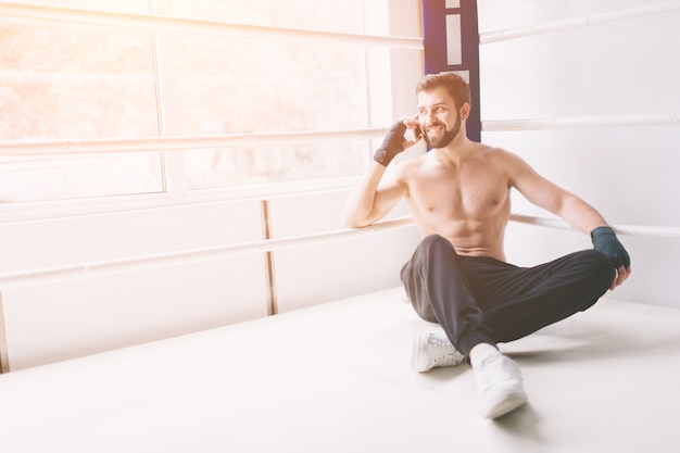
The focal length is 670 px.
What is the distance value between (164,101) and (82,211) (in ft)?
1.48

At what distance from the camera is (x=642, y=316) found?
206cm

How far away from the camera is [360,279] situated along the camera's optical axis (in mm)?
2650

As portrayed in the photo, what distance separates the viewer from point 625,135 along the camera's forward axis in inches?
88.3

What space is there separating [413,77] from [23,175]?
1.54 m

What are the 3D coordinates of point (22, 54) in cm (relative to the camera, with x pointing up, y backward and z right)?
(51, -201, -95)

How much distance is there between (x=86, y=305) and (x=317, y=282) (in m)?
0.85

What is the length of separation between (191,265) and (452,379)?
1034 millimetres

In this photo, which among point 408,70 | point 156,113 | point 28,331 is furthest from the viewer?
point 408,70

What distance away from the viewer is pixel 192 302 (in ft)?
7.29

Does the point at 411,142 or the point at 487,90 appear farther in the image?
the point at 487,90

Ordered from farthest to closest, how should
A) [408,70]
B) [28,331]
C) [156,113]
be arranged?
[408,70], [156,113], [28,331]

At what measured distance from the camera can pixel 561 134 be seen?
2.43 metres

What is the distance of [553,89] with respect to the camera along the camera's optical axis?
7.98ft

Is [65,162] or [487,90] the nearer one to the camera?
[65,162]

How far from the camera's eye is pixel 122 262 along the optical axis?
163 cm

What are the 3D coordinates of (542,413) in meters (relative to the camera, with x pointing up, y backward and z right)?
(-0.37, -1.32, 0.40)

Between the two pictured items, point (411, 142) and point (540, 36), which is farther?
point (540, 36)

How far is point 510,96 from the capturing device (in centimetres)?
257

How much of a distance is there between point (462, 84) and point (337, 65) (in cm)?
92

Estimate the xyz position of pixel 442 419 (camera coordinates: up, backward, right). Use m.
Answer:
(-0.38, -1.32, 0.20)

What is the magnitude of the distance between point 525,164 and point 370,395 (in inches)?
37.0

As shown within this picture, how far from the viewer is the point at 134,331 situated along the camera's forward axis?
2.10m
